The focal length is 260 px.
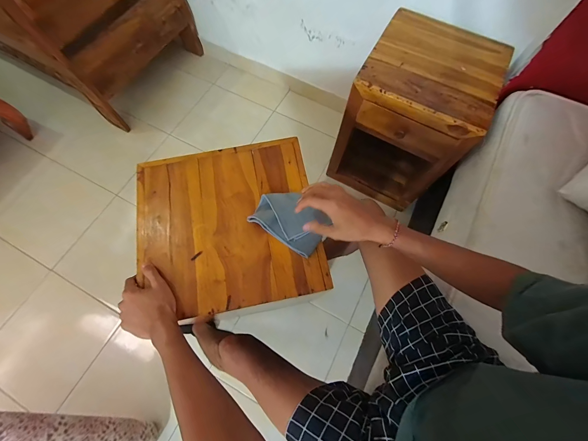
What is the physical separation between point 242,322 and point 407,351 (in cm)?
68.5

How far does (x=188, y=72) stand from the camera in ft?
5.197

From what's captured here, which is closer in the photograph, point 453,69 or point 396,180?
point 453,69

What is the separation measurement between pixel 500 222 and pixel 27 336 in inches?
70.30

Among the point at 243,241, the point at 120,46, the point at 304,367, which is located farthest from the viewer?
the point at 120,46

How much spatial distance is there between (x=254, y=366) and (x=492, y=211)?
671 mm

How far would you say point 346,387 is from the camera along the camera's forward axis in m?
0.587

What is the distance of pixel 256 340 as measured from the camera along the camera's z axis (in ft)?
2.043

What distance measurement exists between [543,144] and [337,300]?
0.834 meters

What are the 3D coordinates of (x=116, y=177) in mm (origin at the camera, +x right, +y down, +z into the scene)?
(-868, -211, 1270)

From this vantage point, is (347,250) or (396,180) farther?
(396,180)

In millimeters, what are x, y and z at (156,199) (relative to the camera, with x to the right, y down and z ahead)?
(-302, -46, 569)

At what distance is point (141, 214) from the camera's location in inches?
22.05

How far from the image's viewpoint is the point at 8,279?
1174 mm

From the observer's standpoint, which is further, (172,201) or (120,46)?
(120,46)

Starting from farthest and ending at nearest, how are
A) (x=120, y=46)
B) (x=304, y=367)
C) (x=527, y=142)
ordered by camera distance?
(x=120, y=46)
(x=304, y=367)
(x=527, y=142)

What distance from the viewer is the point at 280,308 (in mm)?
1060

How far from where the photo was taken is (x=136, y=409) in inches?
40.62

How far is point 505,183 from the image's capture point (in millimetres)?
661

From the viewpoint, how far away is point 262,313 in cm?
105.2

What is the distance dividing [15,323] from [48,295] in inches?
5.60

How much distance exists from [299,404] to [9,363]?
128.4cm

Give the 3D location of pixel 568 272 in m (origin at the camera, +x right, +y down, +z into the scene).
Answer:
(0.611, 0.116, 0.575)
